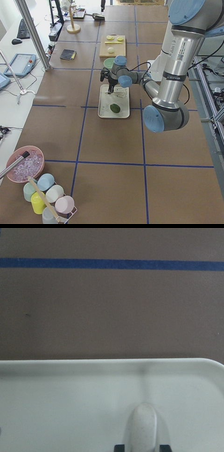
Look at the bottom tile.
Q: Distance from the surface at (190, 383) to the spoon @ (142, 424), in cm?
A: 5.1 cm
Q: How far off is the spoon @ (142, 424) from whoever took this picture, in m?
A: 0.156 m
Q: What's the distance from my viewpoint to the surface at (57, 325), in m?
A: 0.188 m
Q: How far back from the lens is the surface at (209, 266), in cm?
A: 19.8 cm
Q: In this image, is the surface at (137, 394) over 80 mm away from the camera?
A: Yes
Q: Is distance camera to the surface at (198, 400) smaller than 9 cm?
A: No
